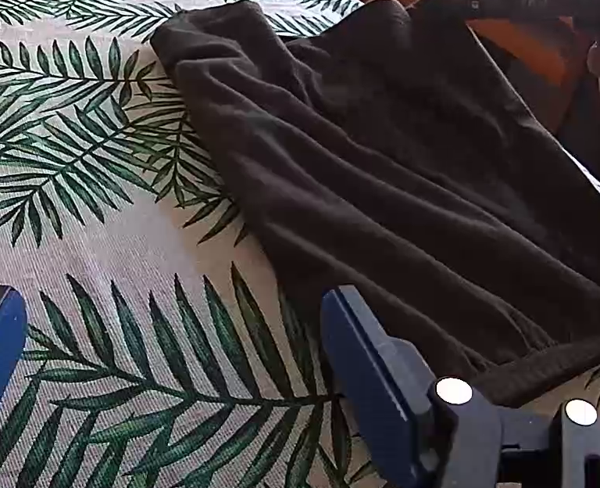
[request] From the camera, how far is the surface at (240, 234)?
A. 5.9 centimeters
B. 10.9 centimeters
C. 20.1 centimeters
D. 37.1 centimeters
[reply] C.
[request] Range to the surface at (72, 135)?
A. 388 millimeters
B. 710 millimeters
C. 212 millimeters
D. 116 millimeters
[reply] C.
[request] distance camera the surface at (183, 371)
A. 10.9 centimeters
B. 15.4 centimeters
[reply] B.
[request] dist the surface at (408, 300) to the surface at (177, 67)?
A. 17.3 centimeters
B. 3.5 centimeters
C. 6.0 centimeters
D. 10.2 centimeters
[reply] A.
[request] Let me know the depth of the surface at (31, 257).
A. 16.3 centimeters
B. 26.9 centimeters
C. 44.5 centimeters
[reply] A.
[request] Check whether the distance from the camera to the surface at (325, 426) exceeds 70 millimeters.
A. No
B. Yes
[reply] B.
